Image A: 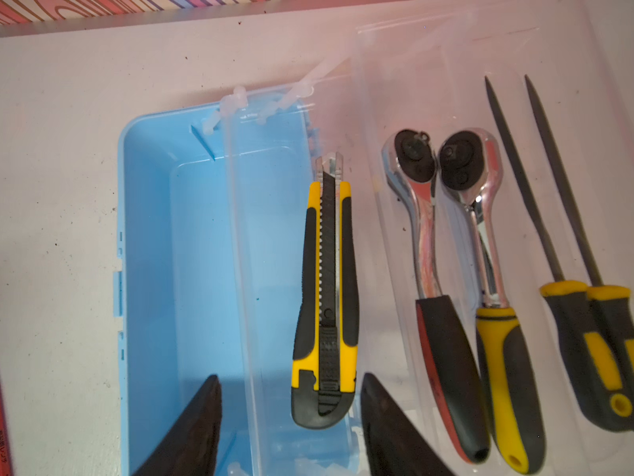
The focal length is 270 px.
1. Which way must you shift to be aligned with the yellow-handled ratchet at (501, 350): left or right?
Right
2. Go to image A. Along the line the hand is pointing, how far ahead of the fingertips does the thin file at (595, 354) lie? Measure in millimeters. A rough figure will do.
Approximately 21 millimeters
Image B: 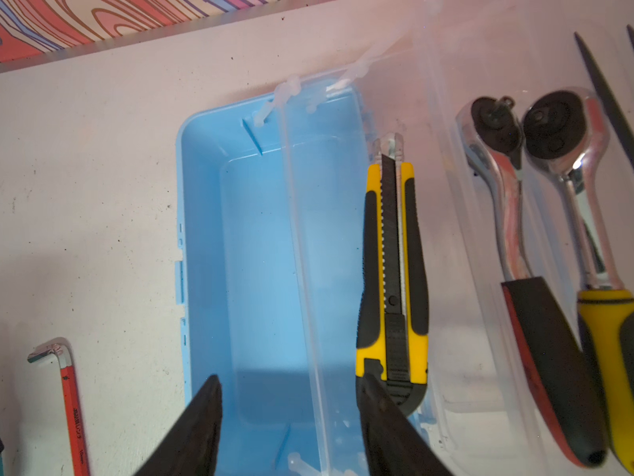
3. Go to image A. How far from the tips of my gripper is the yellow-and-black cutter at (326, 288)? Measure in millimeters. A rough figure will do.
Approximately 78 millimeters
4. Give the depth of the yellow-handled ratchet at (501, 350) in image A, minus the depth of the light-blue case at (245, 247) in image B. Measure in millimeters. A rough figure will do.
-156 millimeters
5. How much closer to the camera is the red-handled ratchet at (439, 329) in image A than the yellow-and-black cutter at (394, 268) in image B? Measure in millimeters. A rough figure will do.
31 millimeters
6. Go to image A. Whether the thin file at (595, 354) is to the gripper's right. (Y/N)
Y
